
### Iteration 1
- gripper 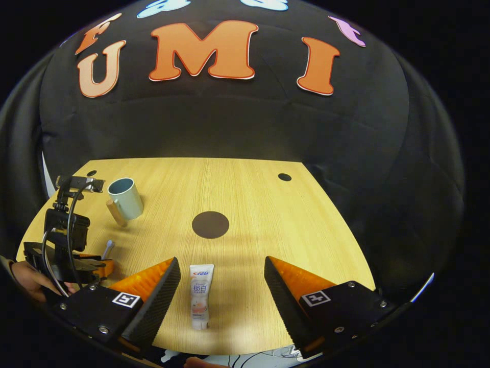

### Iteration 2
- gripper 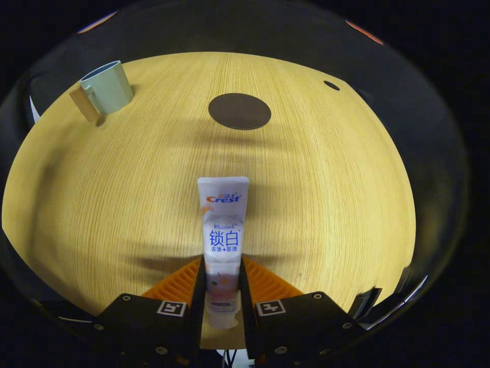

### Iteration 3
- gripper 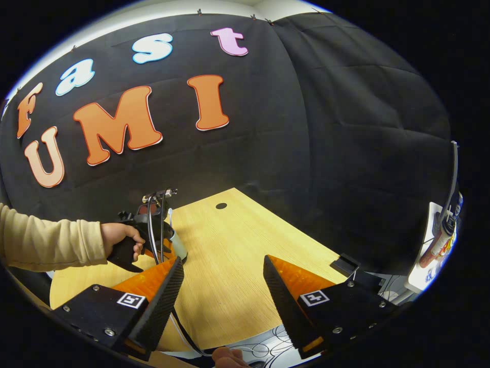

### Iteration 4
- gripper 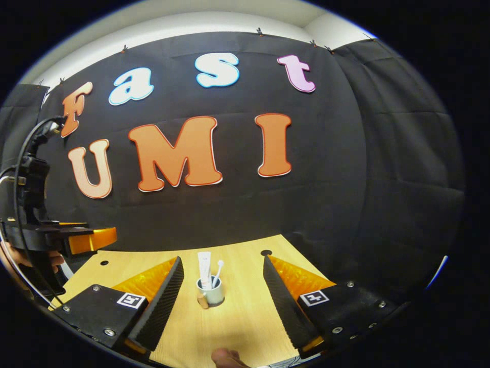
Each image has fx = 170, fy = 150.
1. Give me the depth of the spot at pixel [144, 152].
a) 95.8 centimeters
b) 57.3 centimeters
b
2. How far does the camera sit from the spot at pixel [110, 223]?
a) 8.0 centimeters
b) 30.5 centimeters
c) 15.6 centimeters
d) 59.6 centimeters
d
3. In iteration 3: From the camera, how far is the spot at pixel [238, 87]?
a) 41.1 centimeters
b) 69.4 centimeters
b
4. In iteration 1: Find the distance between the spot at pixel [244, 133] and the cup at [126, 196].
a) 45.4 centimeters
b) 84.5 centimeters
a
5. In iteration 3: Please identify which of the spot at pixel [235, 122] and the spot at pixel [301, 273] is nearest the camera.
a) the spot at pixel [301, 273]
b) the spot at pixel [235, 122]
a
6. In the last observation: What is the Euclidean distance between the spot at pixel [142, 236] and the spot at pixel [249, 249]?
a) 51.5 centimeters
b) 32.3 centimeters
a
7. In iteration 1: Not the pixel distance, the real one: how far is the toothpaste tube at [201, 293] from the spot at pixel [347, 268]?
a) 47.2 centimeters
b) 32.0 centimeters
b
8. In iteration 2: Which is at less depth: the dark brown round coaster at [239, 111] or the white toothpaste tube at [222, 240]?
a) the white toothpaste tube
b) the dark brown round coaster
a
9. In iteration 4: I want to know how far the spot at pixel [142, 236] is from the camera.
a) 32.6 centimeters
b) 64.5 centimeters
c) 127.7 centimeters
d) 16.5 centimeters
b
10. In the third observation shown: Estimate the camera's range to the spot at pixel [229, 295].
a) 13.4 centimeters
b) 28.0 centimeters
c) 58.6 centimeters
b
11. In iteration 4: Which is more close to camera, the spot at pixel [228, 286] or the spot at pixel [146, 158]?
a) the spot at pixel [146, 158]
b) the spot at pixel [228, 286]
b
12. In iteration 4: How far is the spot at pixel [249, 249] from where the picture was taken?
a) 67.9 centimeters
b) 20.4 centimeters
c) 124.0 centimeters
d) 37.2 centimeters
a
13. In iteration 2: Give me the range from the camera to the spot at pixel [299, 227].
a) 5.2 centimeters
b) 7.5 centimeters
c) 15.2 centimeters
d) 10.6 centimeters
c
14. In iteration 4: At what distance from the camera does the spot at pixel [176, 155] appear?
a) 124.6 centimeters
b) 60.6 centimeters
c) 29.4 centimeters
b
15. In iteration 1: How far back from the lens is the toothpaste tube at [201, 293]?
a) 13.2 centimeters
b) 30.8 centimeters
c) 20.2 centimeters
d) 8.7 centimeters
c
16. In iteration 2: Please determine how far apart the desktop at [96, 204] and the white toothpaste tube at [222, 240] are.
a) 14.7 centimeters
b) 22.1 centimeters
a
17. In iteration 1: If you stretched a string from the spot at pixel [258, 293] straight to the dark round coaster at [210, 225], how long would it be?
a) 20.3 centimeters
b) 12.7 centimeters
a
